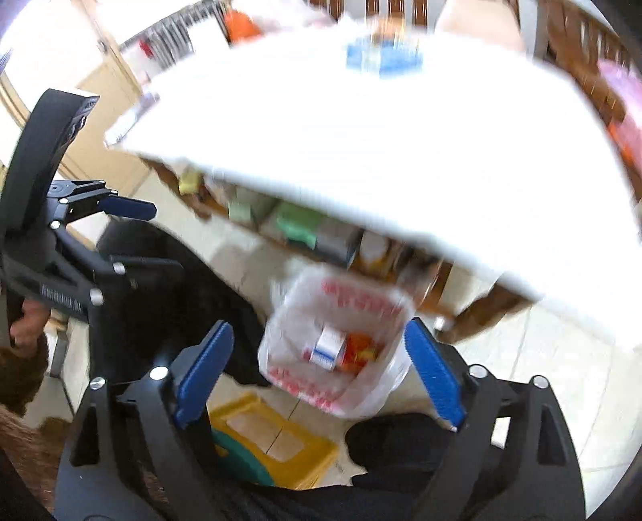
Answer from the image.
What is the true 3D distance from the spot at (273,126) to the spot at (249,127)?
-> 2.8cm
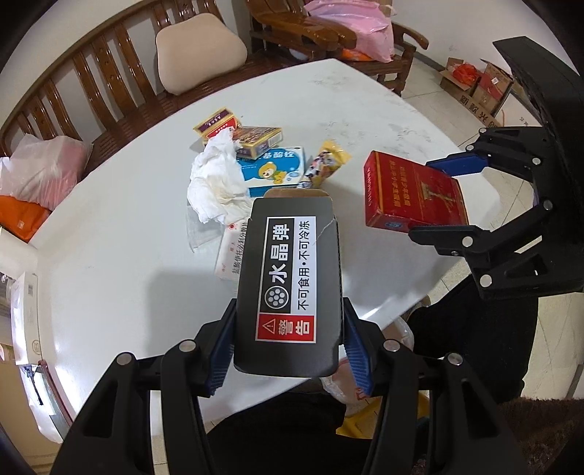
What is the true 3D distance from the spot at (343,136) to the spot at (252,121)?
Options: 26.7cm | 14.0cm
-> 14.0cm
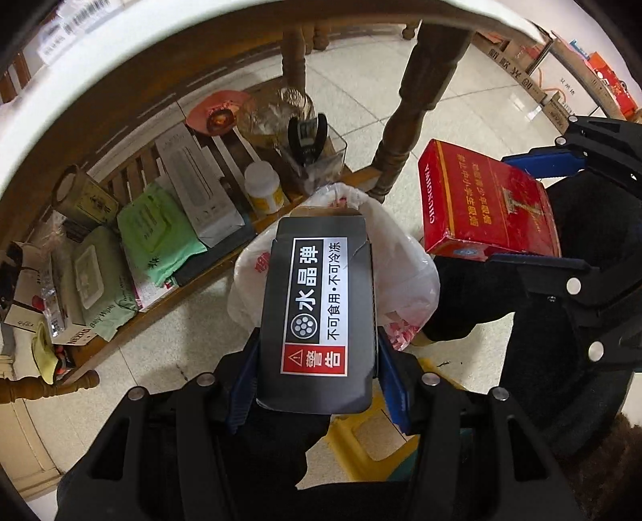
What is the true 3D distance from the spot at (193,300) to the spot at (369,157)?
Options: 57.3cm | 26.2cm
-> 57.3cm
